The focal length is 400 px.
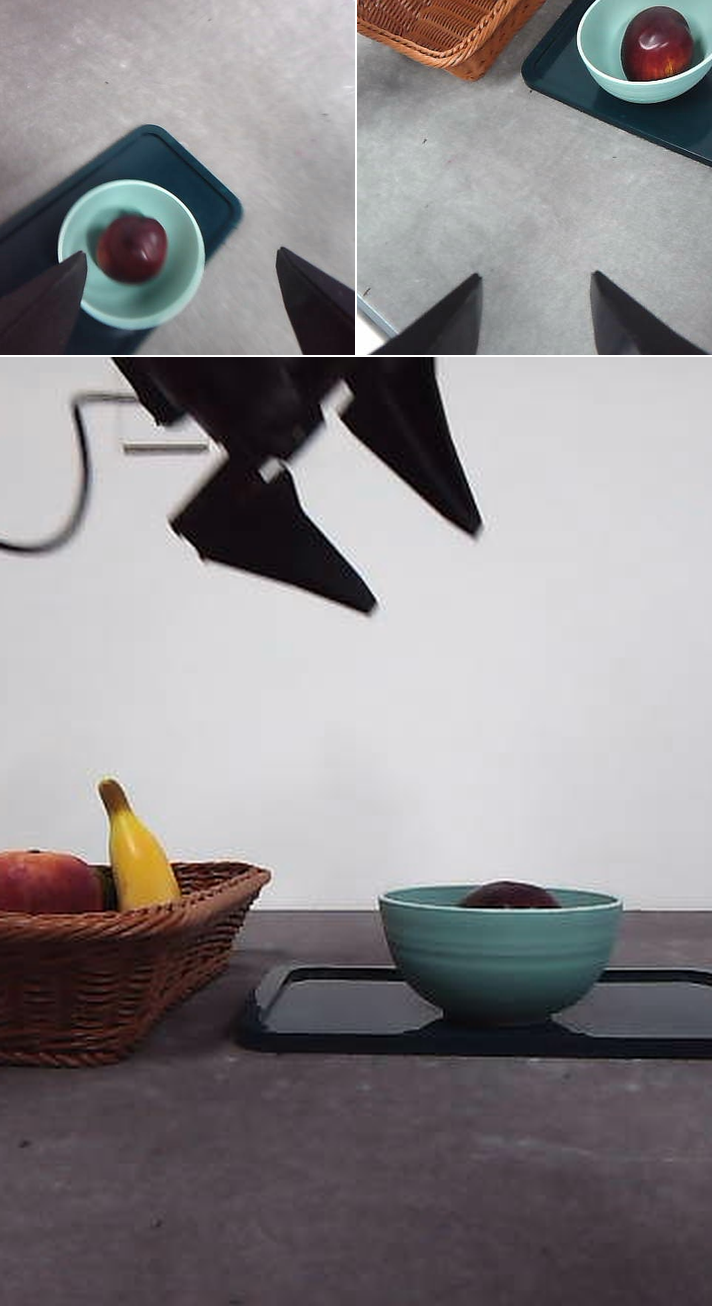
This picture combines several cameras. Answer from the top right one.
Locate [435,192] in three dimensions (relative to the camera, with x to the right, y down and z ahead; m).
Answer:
(-0.095, 0.014, 0.386)

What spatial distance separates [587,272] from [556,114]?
0.160 meters

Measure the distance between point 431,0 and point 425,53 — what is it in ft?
0.543

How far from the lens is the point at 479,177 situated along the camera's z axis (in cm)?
38.0

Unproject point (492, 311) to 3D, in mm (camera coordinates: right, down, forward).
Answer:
(-34, 107, 316)

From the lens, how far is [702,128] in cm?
34.0

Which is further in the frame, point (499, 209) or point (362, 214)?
point (362, 214)

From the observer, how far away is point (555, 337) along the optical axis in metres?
0.295

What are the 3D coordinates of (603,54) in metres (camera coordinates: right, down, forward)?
(0.064, -0.114, 0.374)

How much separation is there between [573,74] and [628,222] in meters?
0.167

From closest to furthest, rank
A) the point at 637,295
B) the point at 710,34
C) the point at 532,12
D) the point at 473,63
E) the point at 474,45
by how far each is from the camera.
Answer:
the point at 637,295, the point at 710,34, the point at 474,45, the point at 473,63, the point at 532,12

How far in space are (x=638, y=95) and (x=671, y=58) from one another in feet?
0.129

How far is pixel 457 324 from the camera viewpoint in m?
0.093

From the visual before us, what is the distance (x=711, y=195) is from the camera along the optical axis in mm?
314

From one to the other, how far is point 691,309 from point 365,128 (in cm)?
37.7

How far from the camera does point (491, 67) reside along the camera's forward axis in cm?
44.4

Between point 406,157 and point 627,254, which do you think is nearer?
point 627,254

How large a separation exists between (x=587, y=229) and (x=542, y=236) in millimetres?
38

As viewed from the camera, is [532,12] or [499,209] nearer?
[499,209]

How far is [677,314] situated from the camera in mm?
281

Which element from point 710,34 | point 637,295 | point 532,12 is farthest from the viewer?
point 532,12

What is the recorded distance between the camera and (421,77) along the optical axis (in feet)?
1.531

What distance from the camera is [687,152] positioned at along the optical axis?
32.9 cm
